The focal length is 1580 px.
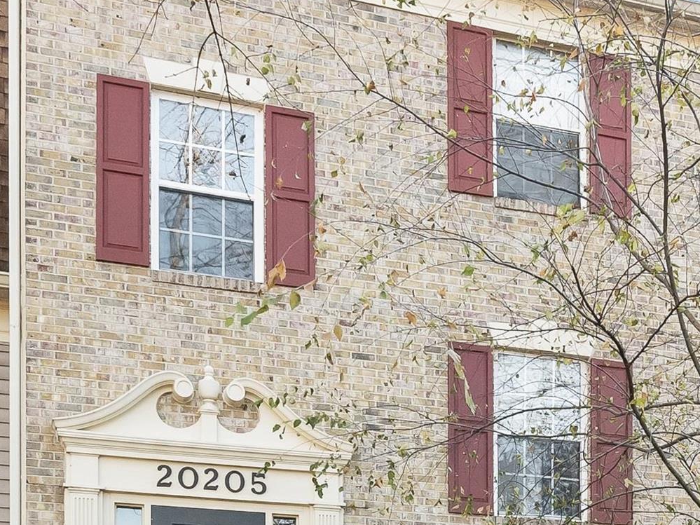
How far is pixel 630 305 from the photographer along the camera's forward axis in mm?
13805

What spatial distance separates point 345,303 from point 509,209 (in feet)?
5.58

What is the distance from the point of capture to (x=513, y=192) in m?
13.9

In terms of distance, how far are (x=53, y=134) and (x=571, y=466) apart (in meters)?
5.19

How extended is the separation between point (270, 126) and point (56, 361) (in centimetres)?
262

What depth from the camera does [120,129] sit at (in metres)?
12.3

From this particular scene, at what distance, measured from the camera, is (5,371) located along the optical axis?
1217cm

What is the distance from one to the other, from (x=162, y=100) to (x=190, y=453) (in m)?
2.82

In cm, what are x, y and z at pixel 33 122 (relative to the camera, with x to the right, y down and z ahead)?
(-239, -106, 1202)

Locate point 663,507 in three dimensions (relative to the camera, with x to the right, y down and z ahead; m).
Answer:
(2.73, 2.13, 13.67)

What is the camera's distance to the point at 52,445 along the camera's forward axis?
38.1ft

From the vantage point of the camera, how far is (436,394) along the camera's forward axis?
13.0m

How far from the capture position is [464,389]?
1288cm

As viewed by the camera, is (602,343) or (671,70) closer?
(671,70)

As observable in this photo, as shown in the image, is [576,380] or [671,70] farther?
[576,380]

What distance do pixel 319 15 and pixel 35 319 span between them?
3.56 m

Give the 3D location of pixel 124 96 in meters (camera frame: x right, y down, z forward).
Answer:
(-1.75, -1.29, 12.33)

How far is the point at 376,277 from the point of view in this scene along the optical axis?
1293cm

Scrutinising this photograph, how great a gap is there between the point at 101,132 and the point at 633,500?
18.0ft

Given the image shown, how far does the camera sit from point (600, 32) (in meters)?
13.2
